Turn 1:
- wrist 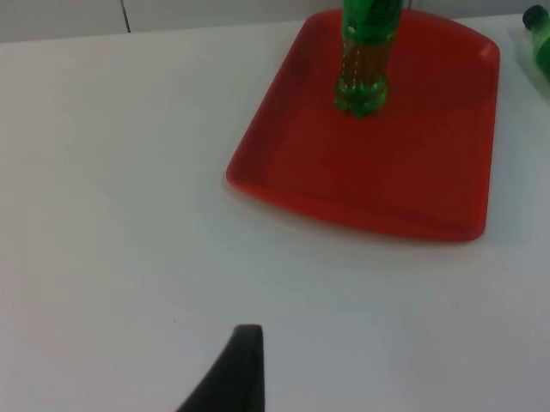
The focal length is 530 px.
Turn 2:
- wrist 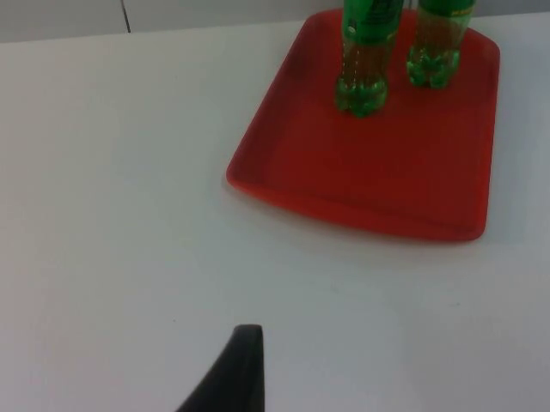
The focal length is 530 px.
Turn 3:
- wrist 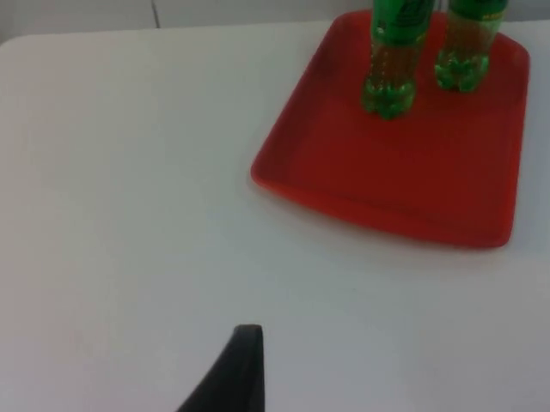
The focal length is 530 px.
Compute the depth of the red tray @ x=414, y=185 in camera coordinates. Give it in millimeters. 539 mm
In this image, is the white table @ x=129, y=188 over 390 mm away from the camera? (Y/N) Y
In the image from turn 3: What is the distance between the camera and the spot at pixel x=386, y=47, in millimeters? 537 mm
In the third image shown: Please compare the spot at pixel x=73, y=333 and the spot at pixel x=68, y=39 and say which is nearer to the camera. the spot at pixel x=73, y=333
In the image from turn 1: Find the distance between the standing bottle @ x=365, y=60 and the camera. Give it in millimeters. 553 mm
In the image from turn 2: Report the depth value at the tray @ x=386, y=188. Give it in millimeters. 534 mm
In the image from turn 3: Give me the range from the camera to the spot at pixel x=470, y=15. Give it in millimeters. 569 mm
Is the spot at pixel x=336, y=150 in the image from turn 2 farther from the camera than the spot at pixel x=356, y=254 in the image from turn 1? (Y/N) Y
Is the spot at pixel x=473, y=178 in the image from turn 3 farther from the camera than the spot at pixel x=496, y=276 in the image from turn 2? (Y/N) Y
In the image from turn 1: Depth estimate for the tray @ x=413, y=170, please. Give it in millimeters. 552 mm
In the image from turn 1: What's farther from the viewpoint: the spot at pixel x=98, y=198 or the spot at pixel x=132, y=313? the spot at pixel x=98, y=198
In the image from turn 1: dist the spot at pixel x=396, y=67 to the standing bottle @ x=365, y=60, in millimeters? 132 mm
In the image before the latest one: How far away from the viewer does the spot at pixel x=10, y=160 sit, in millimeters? 562 mm
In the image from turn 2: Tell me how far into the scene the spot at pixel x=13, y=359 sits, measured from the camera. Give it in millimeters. 420 mm
